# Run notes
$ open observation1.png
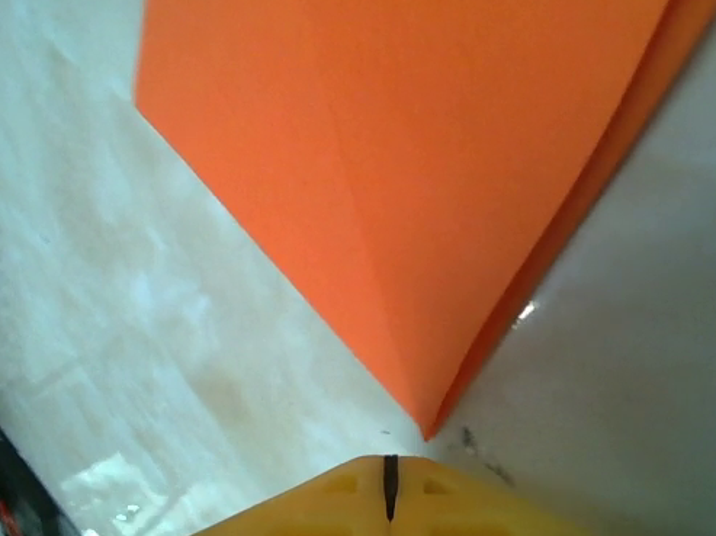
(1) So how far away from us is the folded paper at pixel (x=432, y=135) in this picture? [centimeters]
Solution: Roughly 7.8cm
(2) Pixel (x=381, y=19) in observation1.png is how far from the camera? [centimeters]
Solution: Roughly 7.9cm
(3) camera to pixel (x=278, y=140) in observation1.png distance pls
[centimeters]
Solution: Roughly 10.2cm
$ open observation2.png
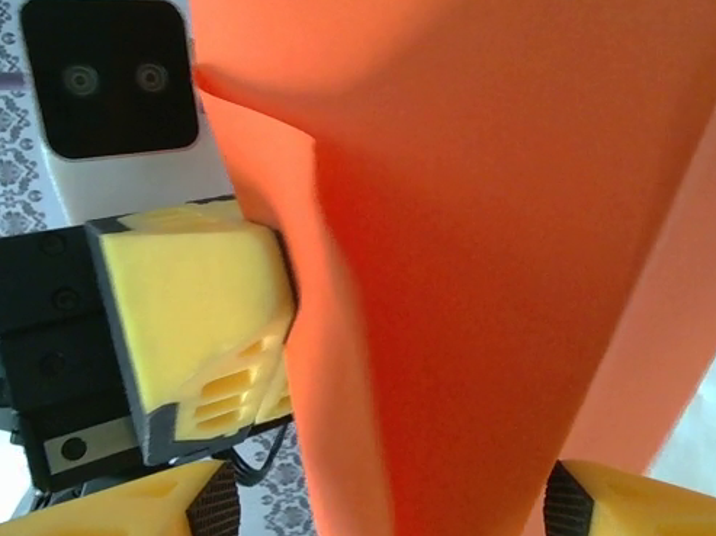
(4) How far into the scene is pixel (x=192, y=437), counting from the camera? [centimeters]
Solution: Roughly 12.6cm
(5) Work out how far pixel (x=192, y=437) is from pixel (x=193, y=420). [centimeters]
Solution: Roughly 1.2cm
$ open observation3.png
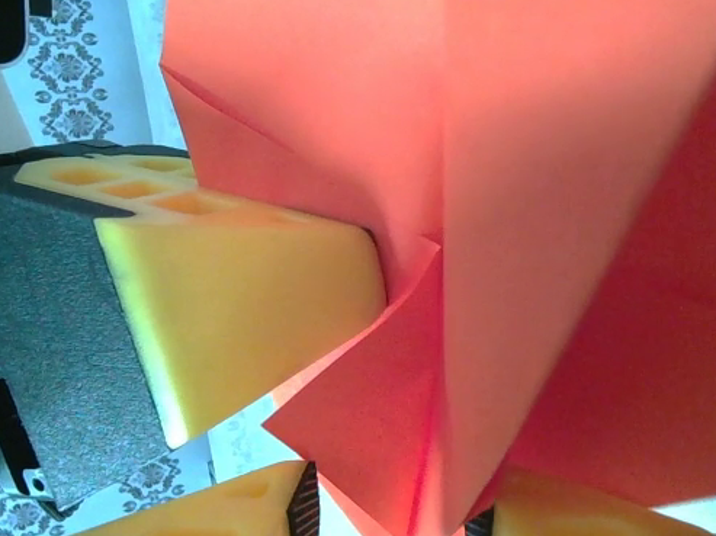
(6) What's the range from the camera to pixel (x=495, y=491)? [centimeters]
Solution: Roughly 7.7cm
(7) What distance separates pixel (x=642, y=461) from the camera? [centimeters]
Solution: Roughly 9.3cm
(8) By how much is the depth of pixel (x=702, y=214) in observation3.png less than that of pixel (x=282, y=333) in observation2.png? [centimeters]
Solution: 2.7cm
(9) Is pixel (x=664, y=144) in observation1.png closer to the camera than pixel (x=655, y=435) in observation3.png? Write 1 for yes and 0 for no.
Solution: 1
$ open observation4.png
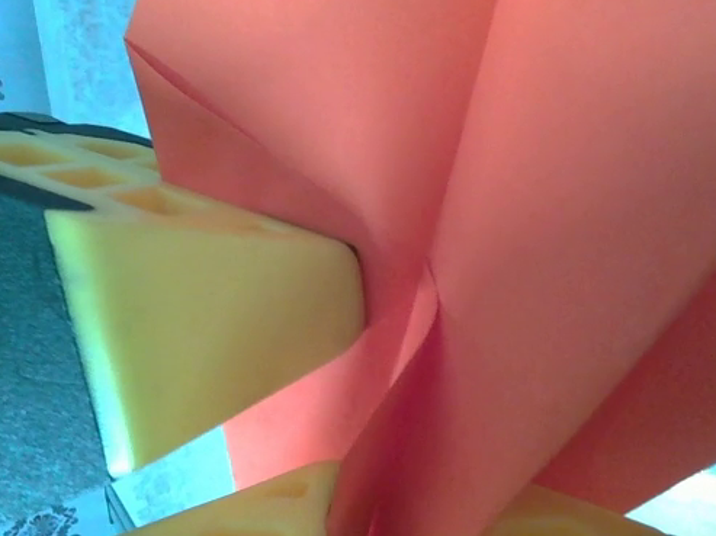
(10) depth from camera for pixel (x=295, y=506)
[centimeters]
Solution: Roughly 7.4cm
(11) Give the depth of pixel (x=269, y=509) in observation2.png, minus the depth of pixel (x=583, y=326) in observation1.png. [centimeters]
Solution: 64.9cm
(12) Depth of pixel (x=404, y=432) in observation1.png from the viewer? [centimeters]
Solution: Roughly 10.1cm
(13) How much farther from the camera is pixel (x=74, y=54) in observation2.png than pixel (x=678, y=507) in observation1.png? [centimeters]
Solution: 8.8cm
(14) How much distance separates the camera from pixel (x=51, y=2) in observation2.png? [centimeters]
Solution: Roughly 15.2cm
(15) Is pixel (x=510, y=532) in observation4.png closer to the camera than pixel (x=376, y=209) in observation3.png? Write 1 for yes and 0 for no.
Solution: 1
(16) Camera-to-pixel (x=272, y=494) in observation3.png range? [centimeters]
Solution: Roughly 7.7cm
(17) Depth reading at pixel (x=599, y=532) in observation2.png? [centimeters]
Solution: Roughly 7.0cm
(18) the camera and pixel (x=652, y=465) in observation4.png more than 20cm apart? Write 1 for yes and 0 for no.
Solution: 0
